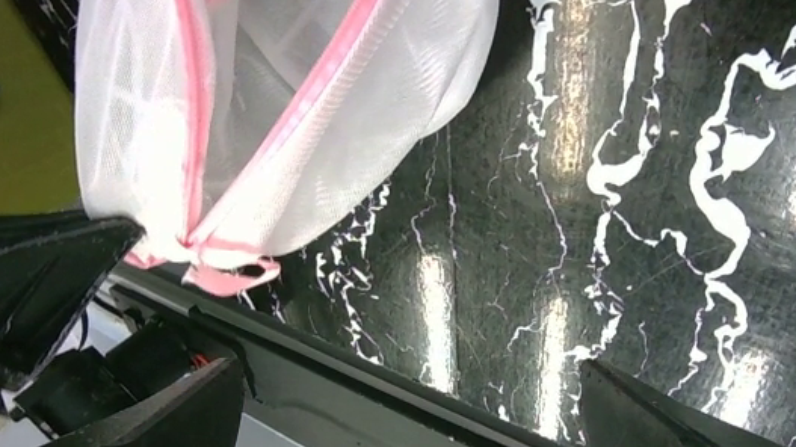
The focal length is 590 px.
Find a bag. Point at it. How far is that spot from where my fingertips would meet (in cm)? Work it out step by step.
Where the fingertips would meet: at (406, 370), depth ≈ 14.9 cm
Bag: at (265, 67), depth ≈ 24.1 cm
Forward = object depth - fingertip depth = 24.1 - 14.9 = 9.2 cm
Right of the fingertips ≈ -5.9 cm
Down from the fingertips ≈ -11.2 cm
Total distance = √(forward² + right² + down²) = √(9.2² + (-5.9)² + (-11.2)²) = 15.6 cm
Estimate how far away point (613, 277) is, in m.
0.266
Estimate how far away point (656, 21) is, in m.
0.198
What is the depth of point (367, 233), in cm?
34.6
